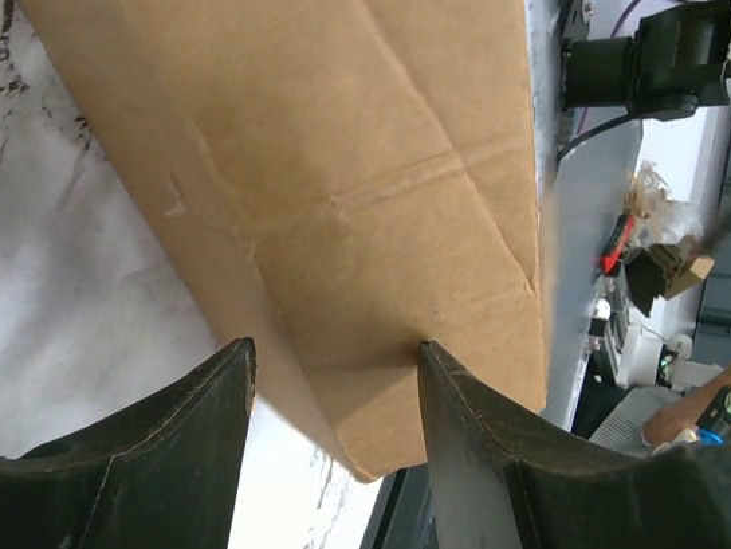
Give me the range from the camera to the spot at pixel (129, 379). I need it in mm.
179 mm
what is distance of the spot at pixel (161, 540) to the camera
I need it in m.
0.077 m
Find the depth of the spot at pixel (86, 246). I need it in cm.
16.0 cm
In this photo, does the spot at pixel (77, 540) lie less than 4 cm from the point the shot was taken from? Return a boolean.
false
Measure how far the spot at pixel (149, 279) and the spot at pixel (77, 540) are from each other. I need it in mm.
135 mm
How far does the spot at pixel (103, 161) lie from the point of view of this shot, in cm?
16.1 cm
